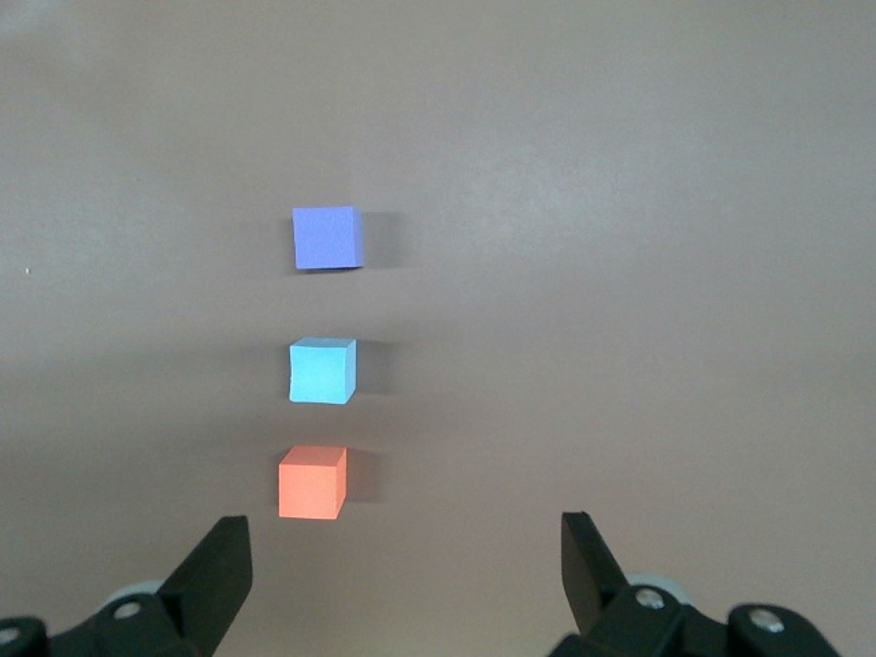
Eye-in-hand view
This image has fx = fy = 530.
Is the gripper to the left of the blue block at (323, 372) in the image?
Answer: No.
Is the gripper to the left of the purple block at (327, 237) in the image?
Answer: No.
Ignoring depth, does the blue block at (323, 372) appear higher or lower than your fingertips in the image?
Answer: The blue block at (323, 372) is higher in the image.
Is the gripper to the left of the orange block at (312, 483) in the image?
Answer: No.
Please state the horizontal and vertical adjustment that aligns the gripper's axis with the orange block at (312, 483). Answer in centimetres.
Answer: Shift 12.2 cm left and 14.7 cm down.
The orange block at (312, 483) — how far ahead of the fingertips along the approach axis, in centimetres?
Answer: 38.2 cm.
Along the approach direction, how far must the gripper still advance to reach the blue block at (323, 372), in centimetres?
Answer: Something like 37.1 cm.
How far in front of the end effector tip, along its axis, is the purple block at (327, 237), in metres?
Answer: Looks like 0.377 m.
